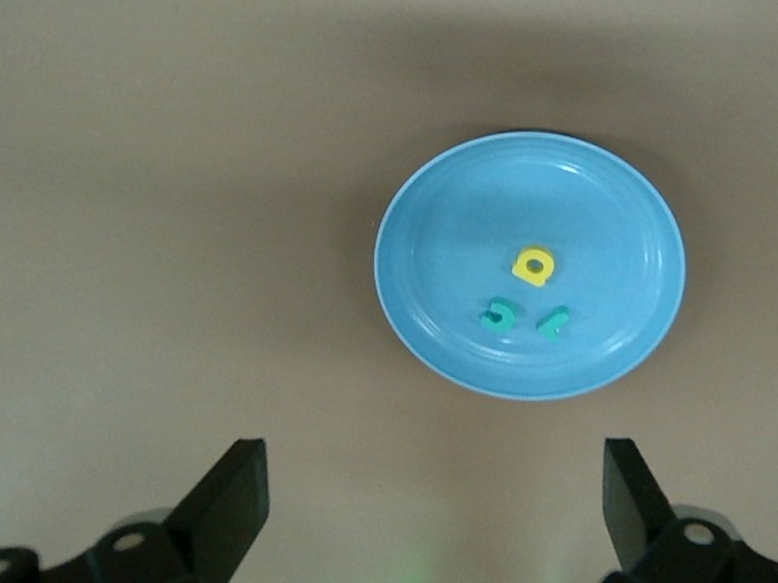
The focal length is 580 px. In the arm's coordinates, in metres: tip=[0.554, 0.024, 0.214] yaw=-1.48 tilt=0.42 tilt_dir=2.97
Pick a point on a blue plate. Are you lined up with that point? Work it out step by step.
Blue plate: pixel (500, 194)
Where the gripper would land: (495, 168)
Offset right in the picture: about 0.002 m
Offset up in the picture: about -0.018 m
Picture right, in the arm's axes = (cos(yaw), sin(yaw)) = (cos(-1.48), sin(-1.48)) = (0.091, -0.996)
Picture up, in the arm's axes = (-sin(yaw), cos(yaw)) = (0.996, 0.091)
Move = offset right * picture right + offset up * picture up = 0.002 * (0.091, -0.996) + (-0.018) * (0.996, 0.091) = (-0.018, -0.004) m
Goal = tip + move = (0.554, 0.024) + (-0.018, -0.004) = (0.536, 0.020) m
Length of the move = sqrt((-0.018)^2 + (-0.004)^2) = 0.018 m
Lined up (within 0.02 m)? 0.018 < 0.02, so yes
